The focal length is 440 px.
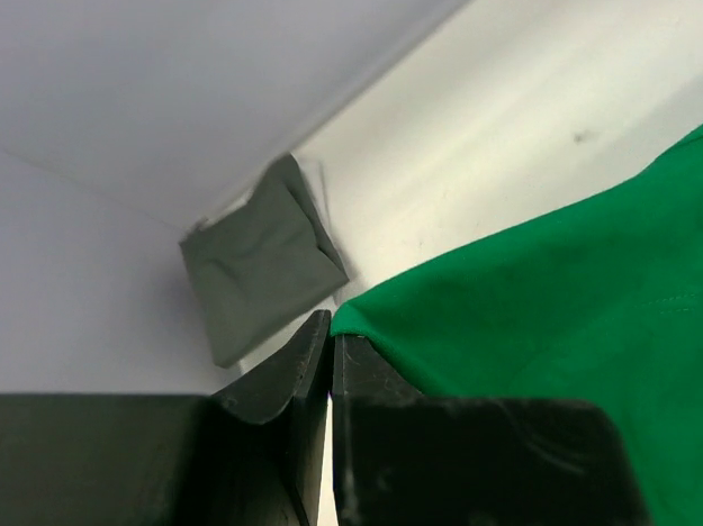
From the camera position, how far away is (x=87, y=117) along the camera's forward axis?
0.520 metres

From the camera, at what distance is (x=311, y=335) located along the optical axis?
0.382ft

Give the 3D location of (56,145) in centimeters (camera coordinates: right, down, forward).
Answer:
(-36.0, -14.4, 53.2)

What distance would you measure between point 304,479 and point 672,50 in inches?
21.04

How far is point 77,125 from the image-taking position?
0.523 m

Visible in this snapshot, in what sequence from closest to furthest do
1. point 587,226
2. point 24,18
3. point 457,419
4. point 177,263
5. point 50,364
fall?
point 457,419
point 587,226
point 50,364
point 24,18
point 177,263

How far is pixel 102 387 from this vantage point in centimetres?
41.8

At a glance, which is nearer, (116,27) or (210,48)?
(116,27)

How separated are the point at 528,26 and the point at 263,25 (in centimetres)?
31.0

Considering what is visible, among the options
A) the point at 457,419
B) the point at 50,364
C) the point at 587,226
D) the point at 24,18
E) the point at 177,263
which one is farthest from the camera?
the point at 177,263

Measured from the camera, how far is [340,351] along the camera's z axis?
0.341ft

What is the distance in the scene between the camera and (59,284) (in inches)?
17.69

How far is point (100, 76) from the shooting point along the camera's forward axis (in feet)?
1.615

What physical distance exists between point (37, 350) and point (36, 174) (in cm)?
24.9

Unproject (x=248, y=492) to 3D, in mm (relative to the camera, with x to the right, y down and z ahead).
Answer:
(-11, 24, 46)

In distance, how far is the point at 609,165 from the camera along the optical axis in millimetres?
421

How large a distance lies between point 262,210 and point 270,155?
148mm

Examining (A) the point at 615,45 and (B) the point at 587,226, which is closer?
(B) the point at 587,226

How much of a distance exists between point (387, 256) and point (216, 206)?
330mm

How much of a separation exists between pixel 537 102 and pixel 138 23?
0.436 meters

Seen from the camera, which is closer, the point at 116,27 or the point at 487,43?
the point at 116,27

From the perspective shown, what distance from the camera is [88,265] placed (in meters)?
0.499

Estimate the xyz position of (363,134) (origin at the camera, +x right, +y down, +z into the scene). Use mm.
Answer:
(17, -172, 591)
